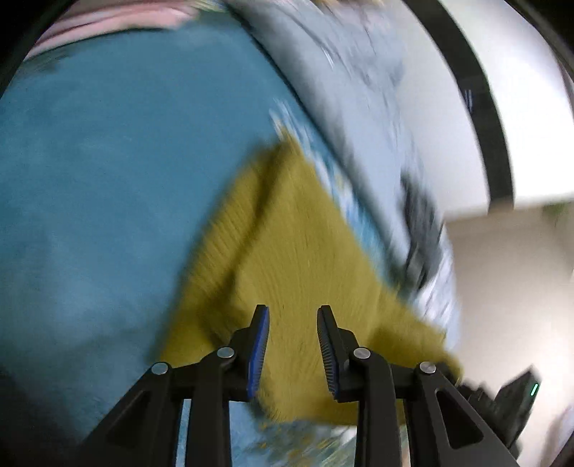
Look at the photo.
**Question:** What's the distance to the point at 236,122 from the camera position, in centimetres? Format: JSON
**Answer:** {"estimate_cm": 22.3}

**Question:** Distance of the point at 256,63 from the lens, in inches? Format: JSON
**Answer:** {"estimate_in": 10.5}

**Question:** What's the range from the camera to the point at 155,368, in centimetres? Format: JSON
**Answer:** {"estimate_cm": 6.3}

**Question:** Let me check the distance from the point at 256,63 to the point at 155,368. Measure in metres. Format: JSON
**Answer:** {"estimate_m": 0.409}

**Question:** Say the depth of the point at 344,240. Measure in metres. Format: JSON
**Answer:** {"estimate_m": 0.276}

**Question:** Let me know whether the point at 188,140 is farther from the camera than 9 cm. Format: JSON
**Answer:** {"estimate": true}

